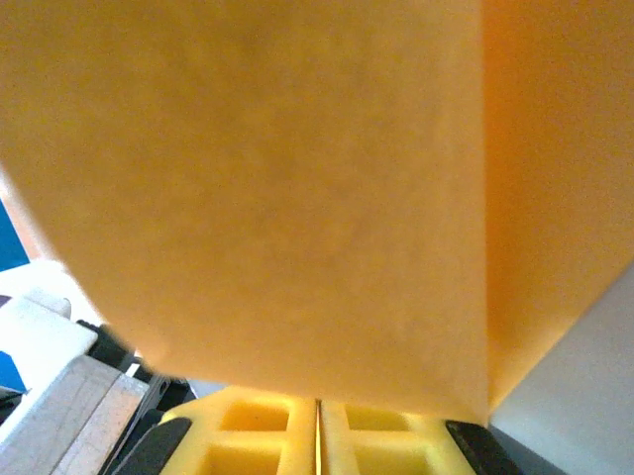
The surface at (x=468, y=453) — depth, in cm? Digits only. 5.5
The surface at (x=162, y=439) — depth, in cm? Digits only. 5.8
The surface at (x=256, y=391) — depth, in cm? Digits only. 7.3
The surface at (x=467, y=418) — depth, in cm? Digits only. 6.5
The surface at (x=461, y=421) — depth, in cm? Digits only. 6.3
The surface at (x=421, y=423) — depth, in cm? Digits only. 6.4
